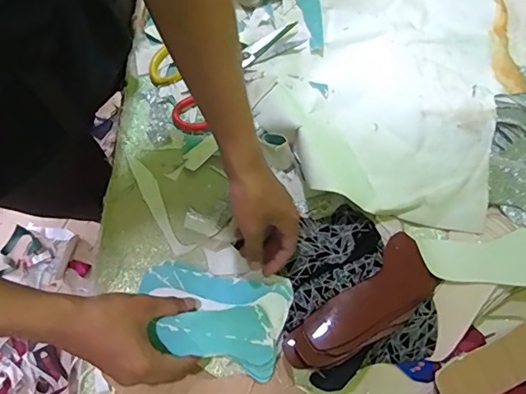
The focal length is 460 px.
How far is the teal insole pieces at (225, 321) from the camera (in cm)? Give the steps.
Endpoints: (138, 289), (284, 326)
Actual size ≈ 16.9 cm
Size in pixels = √((284 − 138)² + (326 − 289)²) = 151 px
Depth = focal length × actual size ÷ size in pixels = 460 × 16.9 ÷ 151 = 51.5 cm
